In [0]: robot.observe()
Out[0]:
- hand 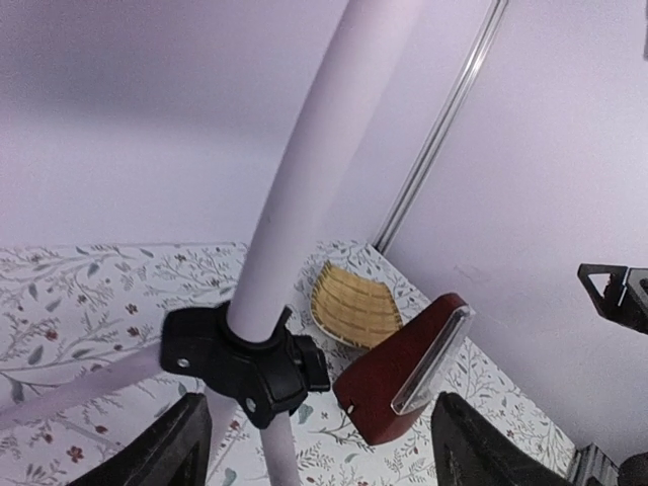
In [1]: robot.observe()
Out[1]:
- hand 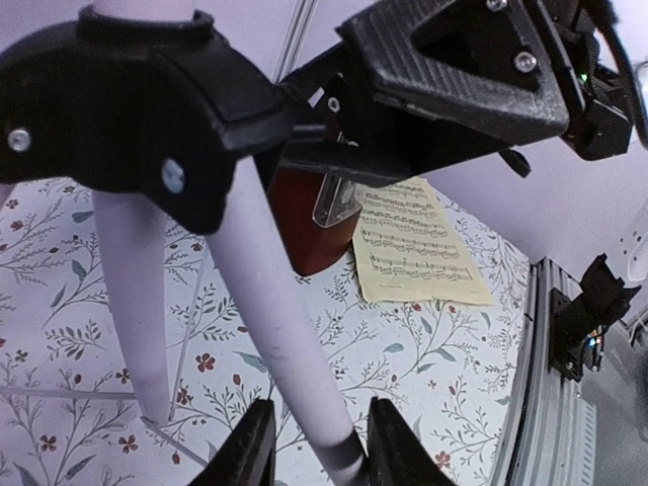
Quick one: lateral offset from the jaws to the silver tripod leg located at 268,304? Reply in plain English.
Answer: Looks like 1.0 cm to the left.
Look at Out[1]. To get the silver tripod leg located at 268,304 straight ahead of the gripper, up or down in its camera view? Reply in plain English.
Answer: That's a move up.
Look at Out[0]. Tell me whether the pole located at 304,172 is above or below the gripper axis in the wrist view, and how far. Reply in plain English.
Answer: That's 6.3 cm up, gripper frame.
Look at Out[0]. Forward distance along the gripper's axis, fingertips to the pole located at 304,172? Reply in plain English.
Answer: The pole located at 304,172: 2.9 cm.
